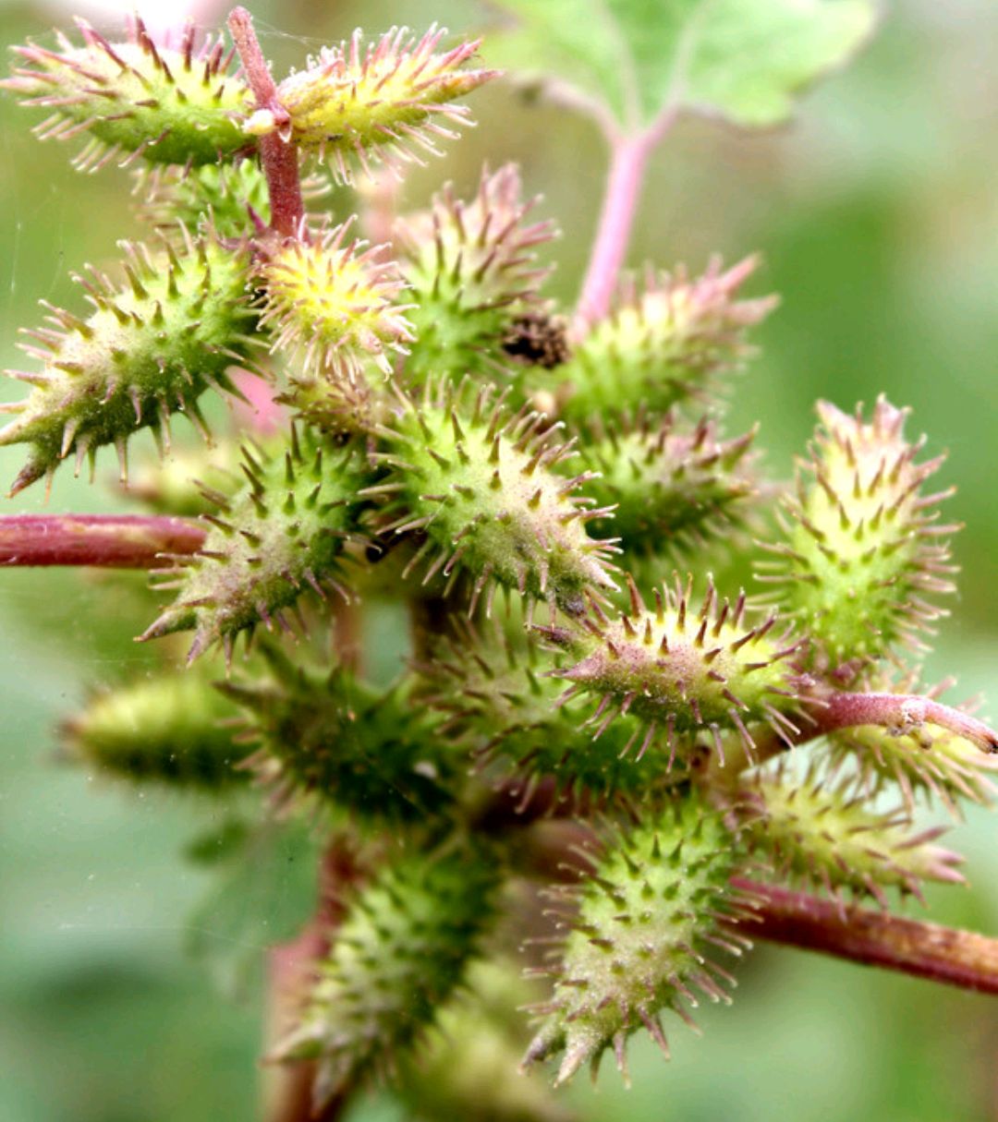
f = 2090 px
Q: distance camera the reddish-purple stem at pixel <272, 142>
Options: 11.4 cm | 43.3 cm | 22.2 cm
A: 11.4 cm
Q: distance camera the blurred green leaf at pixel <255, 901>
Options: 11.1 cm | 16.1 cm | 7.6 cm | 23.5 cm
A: 16.1 cm
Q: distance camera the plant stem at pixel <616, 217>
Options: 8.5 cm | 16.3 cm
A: 16.3 cm
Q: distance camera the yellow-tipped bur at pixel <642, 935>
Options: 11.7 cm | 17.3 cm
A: 11.7 cm
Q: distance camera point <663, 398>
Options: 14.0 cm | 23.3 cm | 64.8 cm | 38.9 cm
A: 14.0 cm
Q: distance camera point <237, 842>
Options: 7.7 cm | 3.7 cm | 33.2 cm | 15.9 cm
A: 15.9 cm
